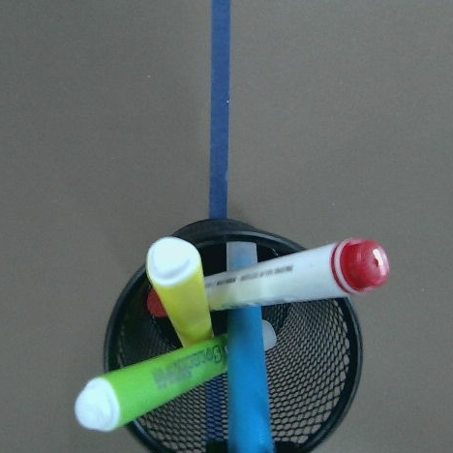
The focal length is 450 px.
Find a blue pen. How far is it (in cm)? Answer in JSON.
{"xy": [245, 390], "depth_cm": 15.5}
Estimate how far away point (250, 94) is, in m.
0.239
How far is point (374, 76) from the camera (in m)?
0.242
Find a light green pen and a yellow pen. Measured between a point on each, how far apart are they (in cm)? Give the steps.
Light green pen: pixel (156, 379), depth ≈ 14.0 cm
Yellow pen: pixel (178, 287), depth ≈ 13.0 cm
Difference across the image ≈ 3.1 cm
Depth difference = 14.0 − 13.0 = 1.0 cm
Total distance = √(difference across the image² + depth difference²) = √(3.1² + 1.0²) = 3.3 cm
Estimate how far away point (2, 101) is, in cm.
23.3
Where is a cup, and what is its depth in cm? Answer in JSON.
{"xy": [339, 379], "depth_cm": 17.5}
